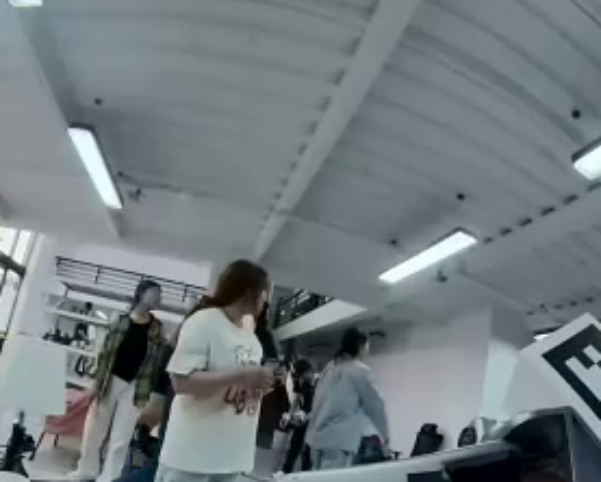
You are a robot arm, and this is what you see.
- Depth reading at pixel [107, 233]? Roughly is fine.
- 4.3 m
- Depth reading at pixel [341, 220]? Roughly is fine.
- 3.7 m
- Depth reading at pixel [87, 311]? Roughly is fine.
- 3.6 m
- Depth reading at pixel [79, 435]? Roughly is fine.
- 1.8 m
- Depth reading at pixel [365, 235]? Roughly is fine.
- 3.8 m
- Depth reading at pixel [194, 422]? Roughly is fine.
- 1.1 m
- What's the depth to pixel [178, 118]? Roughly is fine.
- 2.5 m
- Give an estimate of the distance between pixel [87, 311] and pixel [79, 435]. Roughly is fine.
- 2.2 m
